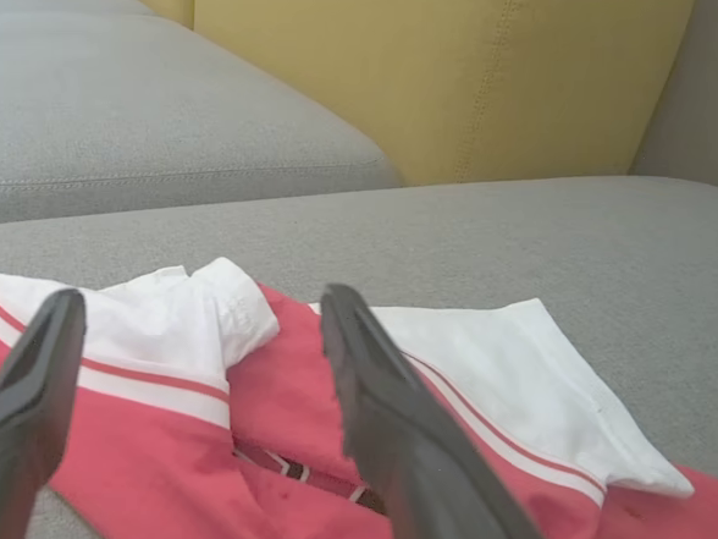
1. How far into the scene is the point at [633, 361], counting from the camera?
About 37.3 cm.
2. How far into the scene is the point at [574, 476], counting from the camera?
About 25.4 cm.
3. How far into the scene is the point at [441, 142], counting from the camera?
About 76.2 cm.
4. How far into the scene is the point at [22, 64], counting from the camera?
About 81.0 cm.
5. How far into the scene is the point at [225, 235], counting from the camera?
About 41.6 cm.
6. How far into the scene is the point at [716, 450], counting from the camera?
About 32.7 cm.
